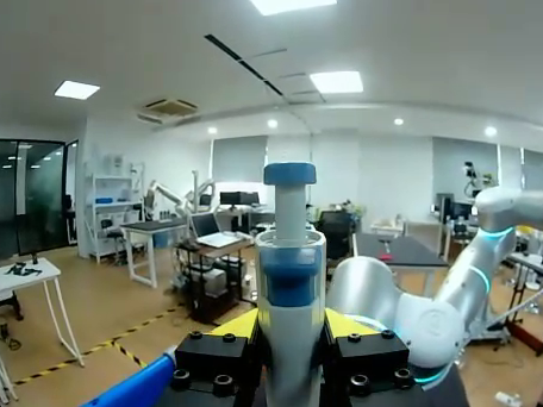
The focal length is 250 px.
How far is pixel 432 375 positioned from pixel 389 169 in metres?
5.143

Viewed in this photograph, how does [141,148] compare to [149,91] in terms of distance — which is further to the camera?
[141,148]

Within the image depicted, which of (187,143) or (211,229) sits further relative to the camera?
(187,143)

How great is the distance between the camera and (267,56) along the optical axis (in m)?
2.359

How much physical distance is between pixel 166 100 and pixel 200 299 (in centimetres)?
299.6

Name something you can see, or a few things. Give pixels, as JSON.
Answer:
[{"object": "pipette", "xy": [288, 312]}]

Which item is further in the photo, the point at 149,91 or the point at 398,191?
the point at 398,191

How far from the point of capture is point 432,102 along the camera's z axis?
9.656 feet

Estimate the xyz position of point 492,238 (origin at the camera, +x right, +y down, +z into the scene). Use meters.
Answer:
(0.476, 0.070, 0.389)

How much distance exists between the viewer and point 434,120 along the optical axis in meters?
3.470

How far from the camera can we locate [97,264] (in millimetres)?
3412

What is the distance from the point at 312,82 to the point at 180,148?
3.831m

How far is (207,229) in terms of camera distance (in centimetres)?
237.8

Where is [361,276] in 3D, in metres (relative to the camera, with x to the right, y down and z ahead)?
(0.120, 0.098, 0.315)

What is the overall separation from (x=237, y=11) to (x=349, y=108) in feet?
8.369

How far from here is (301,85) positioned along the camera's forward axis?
10.219ft

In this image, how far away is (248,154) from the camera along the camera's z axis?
19.729 ft

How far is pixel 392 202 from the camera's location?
4787 mm
